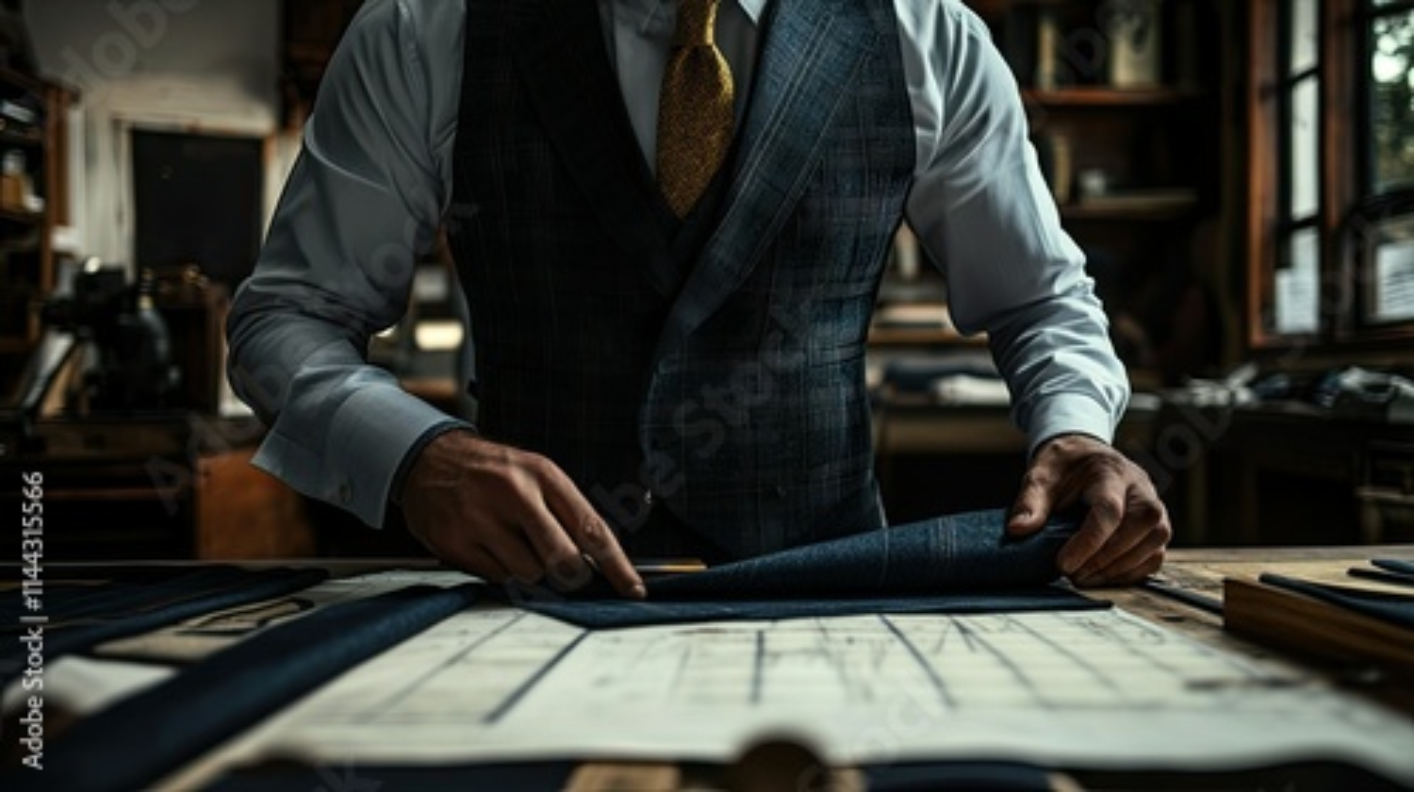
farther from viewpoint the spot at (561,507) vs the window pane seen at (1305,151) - The window pane seen at (1305,151)
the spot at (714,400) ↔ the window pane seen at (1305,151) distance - 2.4 metres
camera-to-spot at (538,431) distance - 1.3 metres
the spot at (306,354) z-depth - 1.2 metres
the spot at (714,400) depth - 1.3 metres
